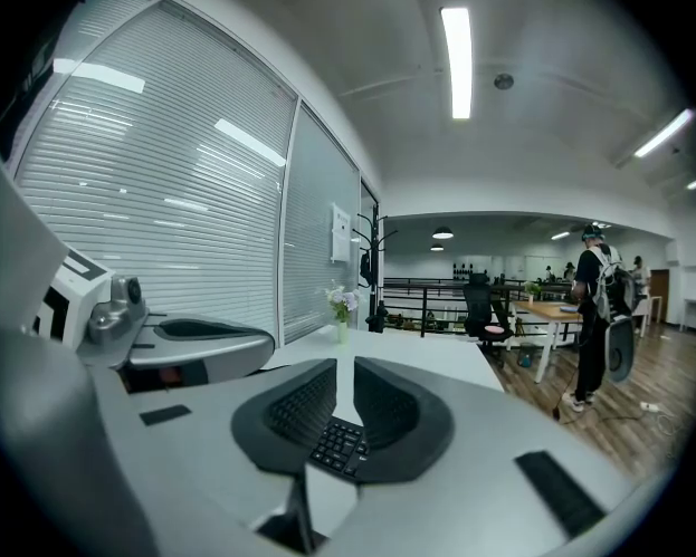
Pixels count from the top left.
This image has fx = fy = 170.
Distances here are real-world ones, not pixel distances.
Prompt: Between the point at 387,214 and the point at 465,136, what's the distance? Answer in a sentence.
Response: The actual distance between the point at 387,214 and the point at 465,136 is close to 202.9 centimeters.

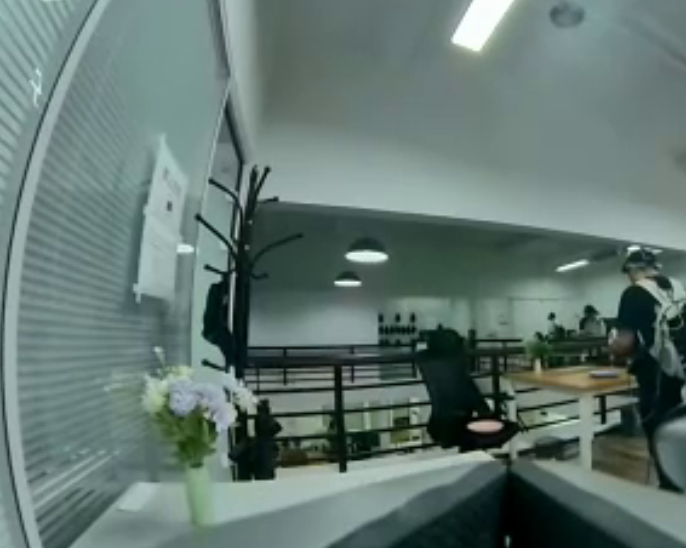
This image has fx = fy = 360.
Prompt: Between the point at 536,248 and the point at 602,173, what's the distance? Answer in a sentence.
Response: The actual distance between the point at 536,248 and the point at 602,173 is close to 182.8 centimeters.

